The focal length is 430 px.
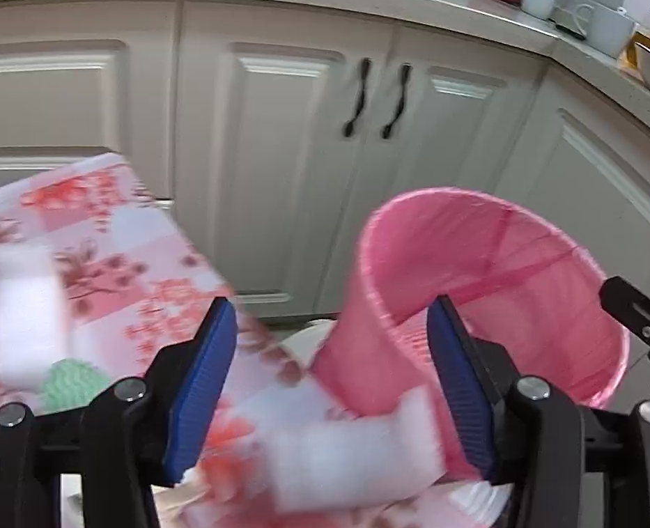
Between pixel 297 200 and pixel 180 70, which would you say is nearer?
pixel 180 70

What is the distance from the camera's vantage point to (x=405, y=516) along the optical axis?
235 mm

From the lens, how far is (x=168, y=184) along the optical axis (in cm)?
63.2

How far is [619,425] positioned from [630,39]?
86.4cm

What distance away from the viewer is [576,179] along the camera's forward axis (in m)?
0.594

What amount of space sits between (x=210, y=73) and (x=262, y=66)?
7.2 centimetres

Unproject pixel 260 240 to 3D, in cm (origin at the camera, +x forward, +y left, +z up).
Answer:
(76.9, 11.5, 4.1)

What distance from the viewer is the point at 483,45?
1.849 ft

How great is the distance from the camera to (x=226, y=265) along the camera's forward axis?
0.795 m

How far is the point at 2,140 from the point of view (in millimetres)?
489

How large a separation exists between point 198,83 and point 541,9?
0.718 metres

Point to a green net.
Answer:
(74, 384)

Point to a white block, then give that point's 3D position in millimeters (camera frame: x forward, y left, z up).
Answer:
[349,460], at (225, -13, -112)

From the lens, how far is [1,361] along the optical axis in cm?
21.5

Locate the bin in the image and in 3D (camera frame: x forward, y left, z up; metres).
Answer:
(495, 272), at (0.424, -0.177, -0.013)

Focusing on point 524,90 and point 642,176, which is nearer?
point 642,176

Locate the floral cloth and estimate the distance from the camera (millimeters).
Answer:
(91,216), 358 millimeters

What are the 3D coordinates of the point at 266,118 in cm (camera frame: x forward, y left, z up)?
(58.7, 8.5, 20.8)

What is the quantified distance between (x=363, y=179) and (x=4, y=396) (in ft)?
2.031

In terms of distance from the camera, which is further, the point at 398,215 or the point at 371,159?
the point at 371,159

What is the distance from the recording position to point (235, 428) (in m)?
0.260
